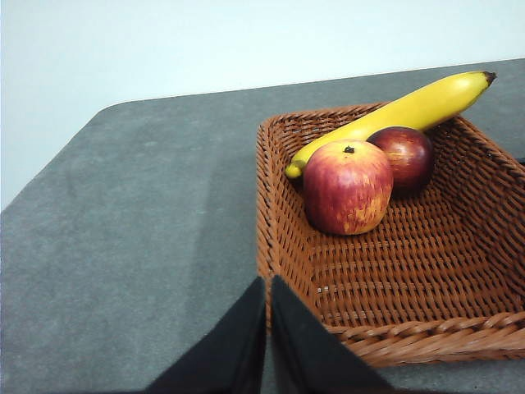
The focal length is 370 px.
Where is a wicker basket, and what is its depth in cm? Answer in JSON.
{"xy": [425, 287], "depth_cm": 25.5}
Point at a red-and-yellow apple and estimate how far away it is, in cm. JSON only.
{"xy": [347, 176], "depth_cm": 26.6}
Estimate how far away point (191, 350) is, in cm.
7.9
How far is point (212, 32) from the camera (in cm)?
64.9
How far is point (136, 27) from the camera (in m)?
0.640
